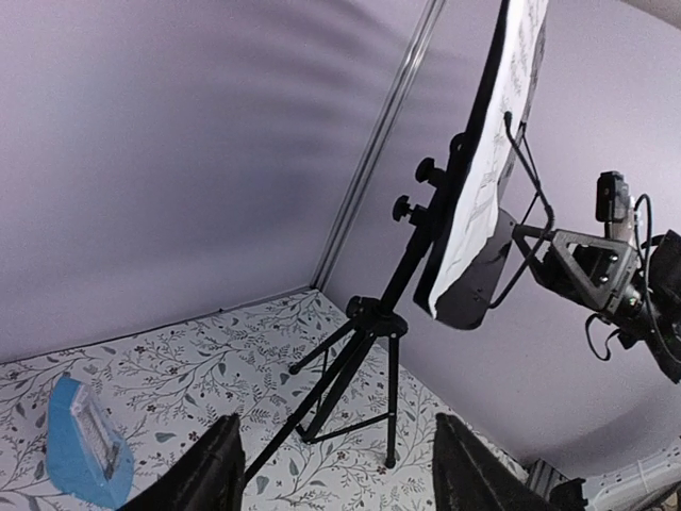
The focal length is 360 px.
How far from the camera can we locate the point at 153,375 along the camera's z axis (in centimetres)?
53.8

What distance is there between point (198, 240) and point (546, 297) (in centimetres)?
66.8

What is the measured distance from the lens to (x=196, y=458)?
0.226 ft

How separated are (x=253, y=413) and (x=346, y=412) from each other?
0.581 feet

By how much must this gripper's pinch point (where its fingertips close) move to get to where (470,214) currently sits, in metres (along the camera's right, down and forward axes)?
(0.063, -0.069, 0.069)

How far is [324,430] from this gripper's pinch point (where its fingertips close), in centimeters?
55.2

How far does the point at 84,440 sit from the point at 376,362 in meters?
0.623

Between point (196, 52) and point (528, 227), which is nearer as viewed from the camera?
point (528, 227)

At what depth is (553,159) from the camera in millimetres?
591

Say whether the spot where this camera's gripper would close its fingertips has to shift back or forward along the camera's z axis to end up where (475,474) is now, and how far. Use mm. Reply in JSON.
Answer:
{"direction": "back", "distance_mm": 26}

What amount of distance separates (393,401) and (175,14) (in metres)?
0.596

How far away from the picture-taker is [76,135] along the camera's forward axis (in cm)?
35.8

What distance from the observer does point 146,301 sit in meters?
0.588

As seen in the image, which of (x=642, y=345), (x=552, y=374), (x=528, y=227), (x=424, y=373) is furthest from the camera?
(x=424, y=373)

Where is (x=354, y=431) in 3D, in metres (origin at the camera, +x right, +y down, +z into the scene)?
(0.032, 0.327, 0.599)

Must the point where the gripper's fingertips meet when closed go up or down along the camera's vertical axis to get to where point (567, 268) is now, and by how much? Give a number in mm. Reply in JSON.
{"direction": "up", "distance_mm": 36}

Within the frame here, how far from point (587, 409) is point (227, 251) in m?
0.811

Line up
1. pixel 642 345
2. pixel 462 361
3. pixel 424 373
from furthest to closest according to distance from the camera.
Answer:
pixel 424 373, pixel 462 361, pixel 642 345

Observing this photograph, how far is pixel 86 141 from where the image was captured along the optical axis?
37.2 cm

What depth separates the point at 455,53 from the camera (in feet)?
2.220

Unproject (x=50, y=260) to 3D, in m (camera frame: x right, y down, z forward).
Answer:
(-0.412, 0.014, 0.409)

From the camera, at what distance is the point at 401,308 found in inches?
33.22

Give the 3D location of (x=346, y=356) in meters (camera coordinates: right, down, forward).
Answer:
(0.012, 0.133, 0.446)

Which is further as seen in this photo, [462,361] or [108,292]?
[462,361]

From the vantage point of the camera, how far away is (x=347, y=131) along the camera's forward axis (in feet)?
2.440

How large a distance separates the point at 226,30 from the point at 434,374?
2.652ft

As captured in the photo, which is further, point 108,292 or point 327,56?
point 327,56
